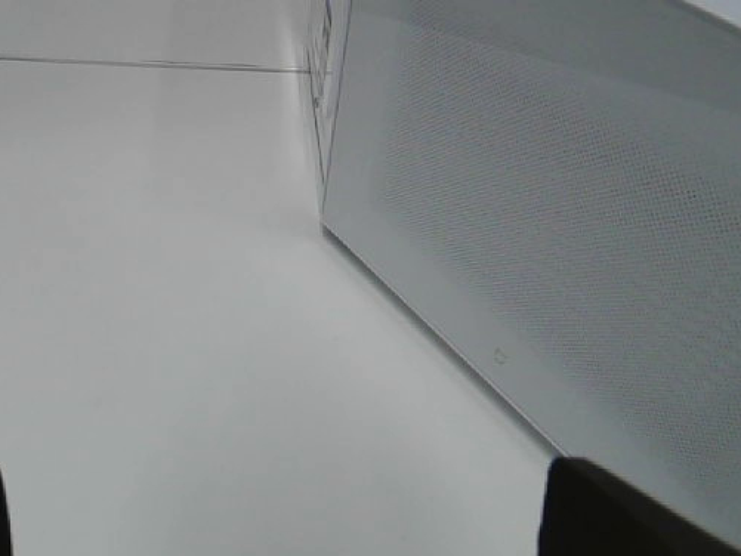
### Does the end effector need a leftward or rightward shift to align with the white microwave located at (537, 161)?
Right

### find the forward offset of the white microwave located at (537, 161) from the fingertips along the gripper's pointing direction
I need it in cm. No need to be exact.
Around 26 centimeters

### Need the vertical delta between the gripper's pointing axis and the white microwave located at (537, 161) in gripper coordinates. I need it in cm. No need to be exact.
2 centimeters up

